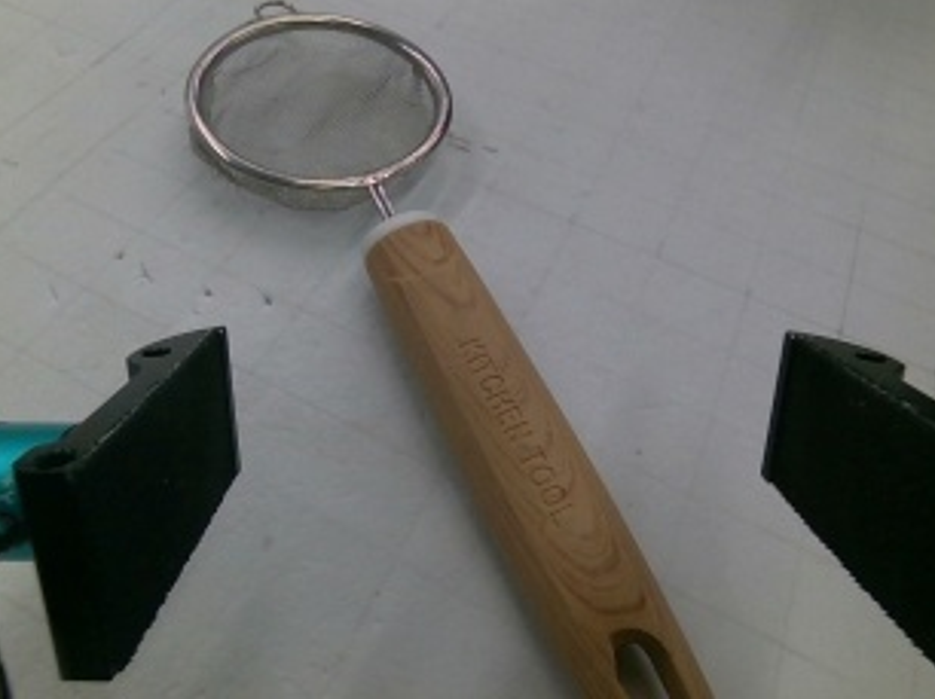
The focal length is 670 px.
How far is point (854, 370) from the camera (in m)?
0.083
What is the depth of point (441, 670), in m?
0.118
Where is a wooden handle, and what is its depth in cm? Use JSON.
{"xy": [579, 566], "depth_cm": 11.4}
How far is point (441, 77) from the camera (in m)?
0.193
